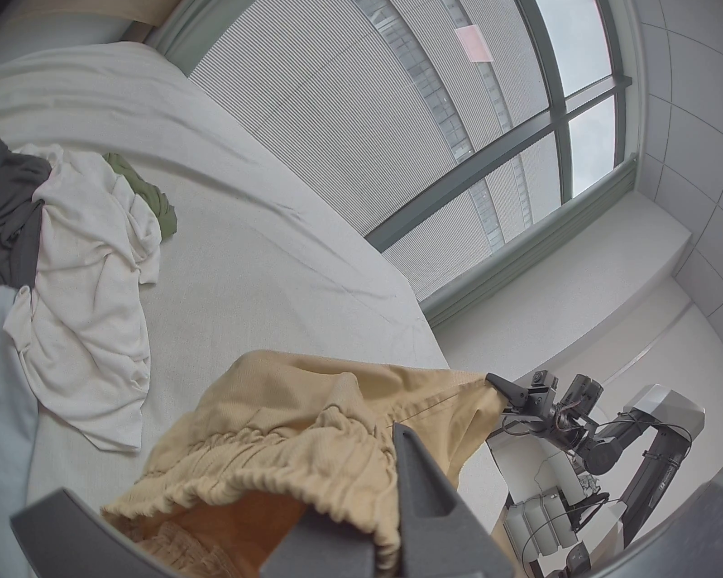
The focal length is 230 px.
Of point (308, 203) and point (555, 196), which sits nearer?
point (308, 203)

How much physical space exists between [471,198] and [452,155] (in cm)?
29.7

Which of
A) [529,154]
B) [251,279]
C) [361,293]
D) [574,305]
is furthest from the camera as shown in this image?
[574,305]

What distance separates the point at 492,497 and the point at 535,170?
190.7 cm

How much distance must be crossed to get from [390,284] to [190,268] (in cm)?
95.1

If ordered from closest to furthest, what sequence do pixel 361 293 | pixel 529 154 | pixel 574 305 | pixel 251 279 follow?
1. pixel 251 279
2. pixel 361 293
3. pixel 529 154
4. pixel 574 305

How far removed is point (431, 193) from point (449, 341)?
50.69 inches

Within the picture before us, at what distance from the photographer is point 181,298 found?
0.254 metres

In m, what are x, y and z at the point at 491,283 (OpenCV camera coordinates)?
(1.108, -0.063, 1.815)

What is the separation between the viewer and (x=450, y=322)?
2.039 meters

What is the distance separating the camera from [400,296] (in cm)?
120.2

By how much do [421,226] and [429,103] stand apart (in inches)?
28.50

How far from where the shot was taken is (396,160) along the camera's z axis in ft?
4.001

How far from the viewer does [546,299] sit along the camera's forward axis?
1.585 meters

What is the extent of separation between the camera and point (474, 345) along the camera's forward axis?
1.827 meters

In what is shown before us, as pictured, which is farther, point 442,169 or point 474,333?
point 474,333

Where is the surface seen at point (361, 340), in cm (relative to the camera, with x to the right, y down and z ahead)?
(-0.2, 12.5, 56.4)

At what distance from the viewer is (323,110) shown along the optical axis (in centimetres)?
95.7

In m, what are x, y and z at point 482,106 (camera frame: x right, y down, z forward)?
(0.673, -1.073, 1.047)

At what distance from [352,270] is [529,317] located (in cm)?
165.0

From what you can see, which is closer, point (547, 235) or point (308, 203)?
point (308, 203)

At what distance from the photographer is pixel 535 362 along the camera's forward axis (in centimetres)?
147.0

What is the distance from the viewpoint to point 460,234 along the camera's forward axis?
154.3 centimetres
